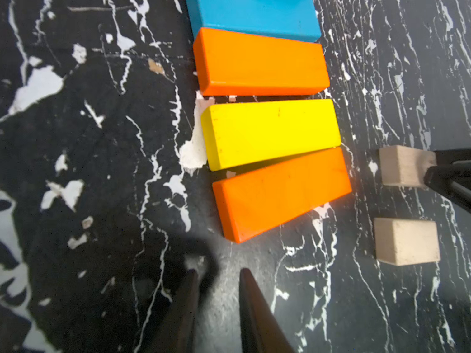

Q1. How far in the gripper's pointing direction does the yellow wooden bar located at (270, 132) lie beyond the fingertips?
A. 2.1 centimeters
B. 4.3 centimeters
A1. B

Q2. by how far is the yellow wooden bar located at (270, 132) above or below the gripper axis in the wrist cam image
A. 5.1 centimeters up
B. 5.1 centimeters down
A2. A

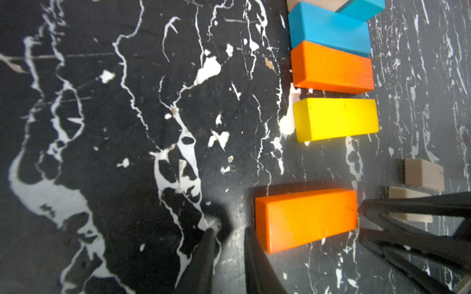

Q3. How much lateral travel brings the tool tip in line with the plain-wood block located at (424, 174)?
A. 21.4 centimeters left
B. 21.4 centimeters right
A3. B

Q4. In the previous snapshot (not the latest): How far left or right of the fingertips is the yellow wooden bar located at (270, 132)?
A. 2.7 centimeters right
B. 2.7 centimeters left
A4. A

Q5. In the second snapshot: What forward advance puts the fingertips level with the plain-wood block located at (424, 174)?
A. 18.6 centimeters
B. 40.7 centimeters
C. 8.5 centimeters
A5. C

